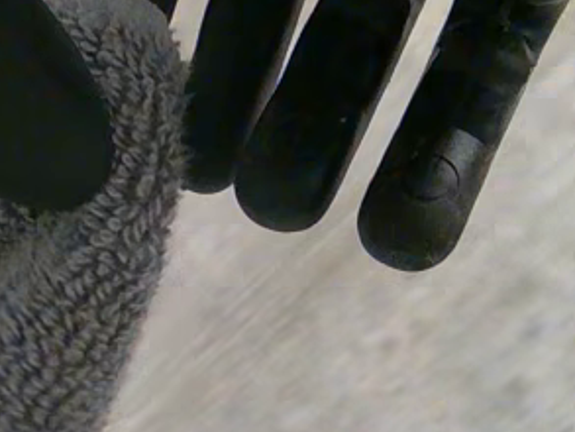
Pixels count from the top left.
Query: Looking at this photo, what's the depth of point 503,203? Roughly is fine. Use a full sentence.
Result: Measured from the camera, point 503,203 is 0.69 m away.
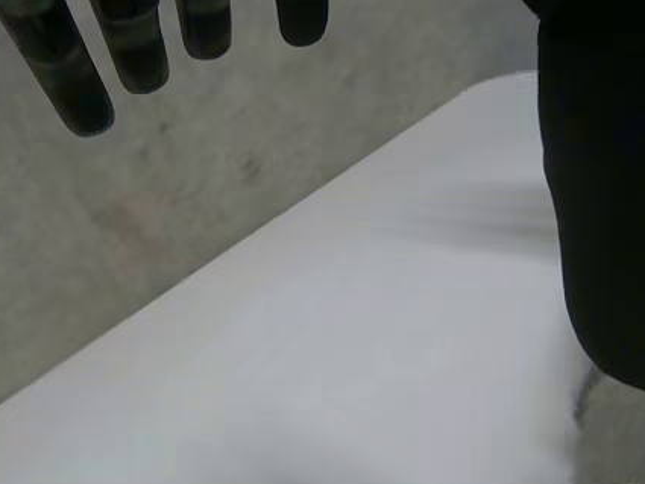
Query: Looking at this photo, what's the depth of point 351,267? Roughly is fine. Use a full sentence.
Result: Measured from the camera, point 351,267 is 0.55 m away.
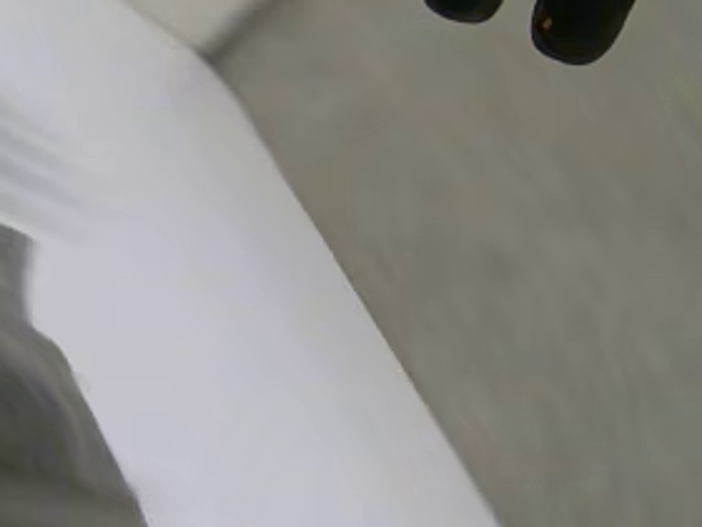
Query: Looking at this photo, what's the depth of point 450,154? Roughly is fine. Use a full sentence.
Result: Measured from the camera, point 450,154 is 0.79 m away.
